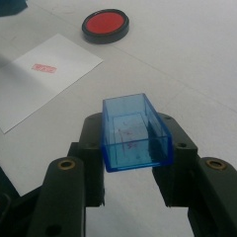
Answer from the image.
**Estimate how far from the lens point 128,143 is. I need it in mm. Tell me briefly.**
The distance from the camera to point 128,143 is 79 millimeters.

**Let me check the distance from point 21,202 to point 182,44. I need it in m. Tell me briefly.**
Point 21,202 and point 182,44 are 0.277 meters apart.

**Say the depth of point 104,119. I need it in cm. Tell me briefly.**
Point 104,119 lies at roughly 10.6 centimeters from the camera.

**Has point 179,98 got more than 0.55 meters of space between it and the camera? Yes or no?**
no

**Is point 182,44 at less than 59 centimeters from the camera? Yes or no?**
yes

